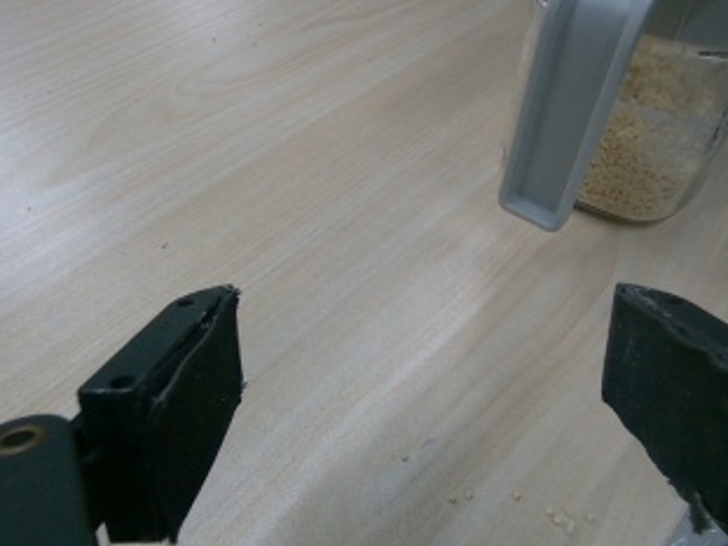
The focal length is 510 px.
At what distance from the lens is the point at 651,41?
133mm

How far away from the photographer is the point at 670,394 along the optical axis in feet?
0.249

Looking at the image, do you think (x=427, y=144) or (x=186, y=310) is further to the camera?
(x=427, y=144)

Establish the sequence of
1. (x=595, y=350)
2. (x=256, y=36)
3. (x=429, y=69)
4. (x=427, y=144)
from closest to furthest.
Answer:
(x=595, y=350) → (x=427, y=144) → (x=429, y=69) → (x=256, y=36)

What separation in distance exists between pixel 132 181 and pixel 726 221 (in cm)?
23.3

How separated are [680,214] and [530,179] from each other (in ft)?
0.259

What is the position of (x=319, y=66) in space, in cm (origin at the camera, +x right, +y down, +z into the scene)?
(-2.3, -10.5, 26.2)

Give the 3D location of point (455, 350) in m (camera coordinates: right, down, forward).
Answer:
(0.028, 0.024, 0.156)

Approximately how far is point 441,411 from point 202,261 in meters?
0.099

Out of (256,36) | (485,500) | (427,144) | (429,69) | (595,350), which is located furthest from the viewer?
(256,36)

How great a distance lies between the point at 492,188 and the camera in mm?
201

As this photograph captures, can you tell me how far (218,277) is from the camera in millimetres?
179

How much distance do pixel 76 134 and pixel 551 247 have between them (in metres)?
0.210

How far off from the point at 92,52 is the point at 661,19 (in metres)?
0.273

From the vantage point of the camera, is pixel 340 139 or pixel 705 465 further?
pixel 340 139

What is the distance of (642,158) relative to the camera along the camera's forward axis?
0.526ft

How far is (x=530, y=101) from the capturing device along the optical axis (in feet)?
0.449

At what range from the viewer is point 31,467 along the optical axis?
5.9cm

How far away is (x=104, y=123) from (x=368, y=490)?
203 millimetres

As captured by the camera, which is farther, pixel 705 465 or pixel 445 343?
pixel 445 343

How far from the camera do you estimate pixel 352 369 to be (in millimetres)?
154

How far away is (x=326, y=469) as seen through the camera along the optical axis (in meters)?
0.136

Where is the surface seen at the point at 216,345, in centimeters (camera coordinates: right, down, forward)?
(-2.4, 1.2, 8.5)
